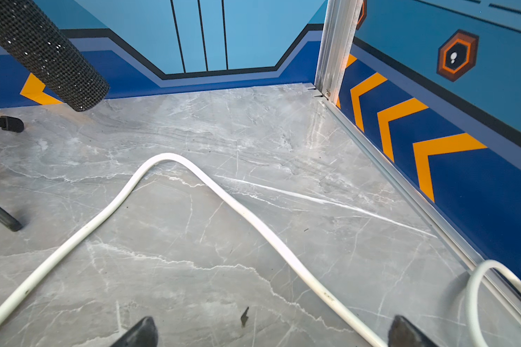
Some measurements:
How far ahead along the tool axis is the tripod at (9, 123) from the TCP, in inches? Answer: approximately 8.5 in
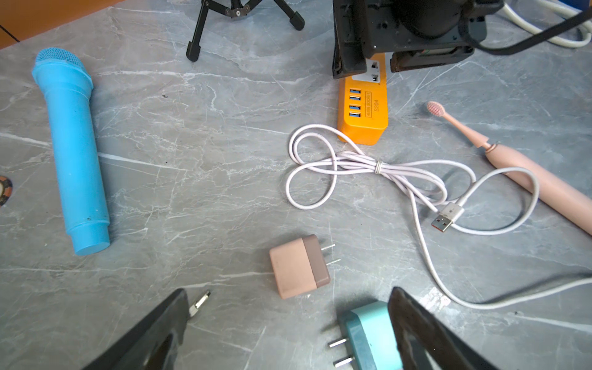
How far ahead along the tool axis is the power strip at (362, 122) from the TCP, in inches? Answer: approximately 6.5 in
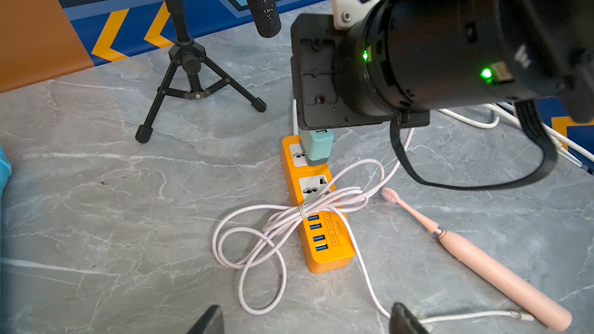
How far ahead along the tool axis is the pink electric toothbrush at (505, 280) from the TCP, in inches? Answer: approximately 5.3 in
